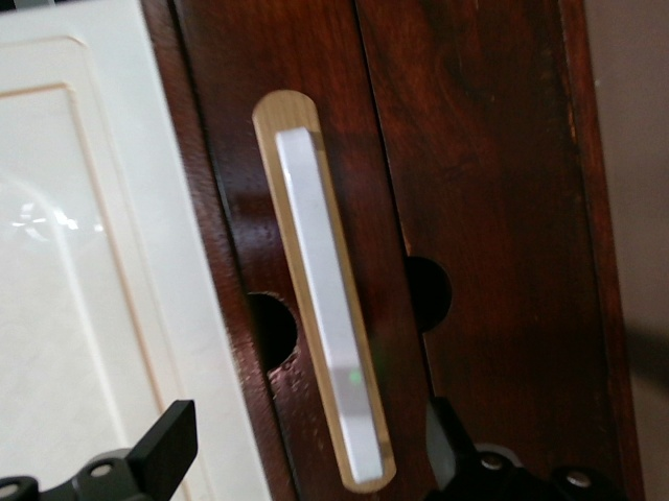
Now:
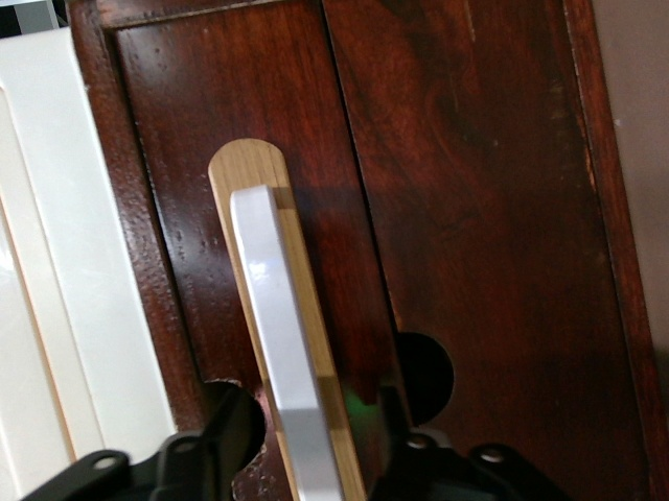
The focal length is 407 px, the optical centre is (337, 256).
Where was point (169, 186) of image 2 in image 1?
[220, 130]
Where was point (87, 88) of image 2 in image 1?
[152, 44]
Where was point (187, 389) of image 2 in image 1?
[234, 299]
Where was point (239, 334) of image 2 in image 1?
[277, 255]
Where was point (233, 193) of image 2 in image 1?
[279, 134]
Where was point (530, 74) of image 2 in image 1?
[524, 39]
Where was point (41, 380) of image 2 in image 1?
[116, 289]
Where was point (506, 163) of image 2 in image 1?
[501, 116]
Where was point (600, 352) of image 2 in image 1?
[573, 277]
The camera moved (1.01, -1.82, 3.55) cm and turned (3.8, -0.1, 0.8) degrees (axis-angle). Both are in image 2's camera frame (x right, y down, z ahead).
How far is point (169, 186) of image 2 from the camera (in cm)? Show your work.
Match in image 1: (220, 130)
Lens distortion: small
With the camera's turn undone = (220, 130) rotated by (-3.8, 0.1, -0.8) degrees = (221, 161)
Disparity in x = 221 − 169 = 52 px
Pixels from centre = 221 − 337 = -116 px
Depth = (focal length × move right − pixels from centre × move ahead) / disparity = (407 × 1.01 − (-116) × 3.55) / 52 = (411.07 − (-411.8)) / 52 = 822.87 / 52 = 15.8 cm
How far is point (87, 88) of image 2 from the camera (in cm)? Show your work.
Match in image 1: (152, 44)
Lens distortion: small
With the camera's turn undone = (152, 44) rotated by (-3.8, 0.1, -0.8) degrees = (156, 80)
Disparity in x = 156 − 87 = 69 px
Pixels from centre = 156 − 337 = -181 px
Depth = (focal length × move right − pixels from centre × move ahead) / disparity = (407 × 1.01 − (-181) × 3.55) / 69 = (411.07 − (-642.55)) / 69 = 1053.62 / 69 = 15.3 cm
